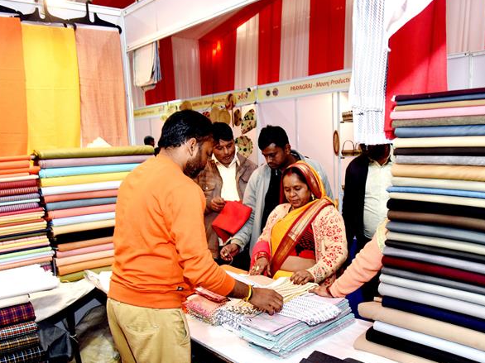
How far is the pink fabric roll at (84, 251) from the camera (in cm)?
270.5
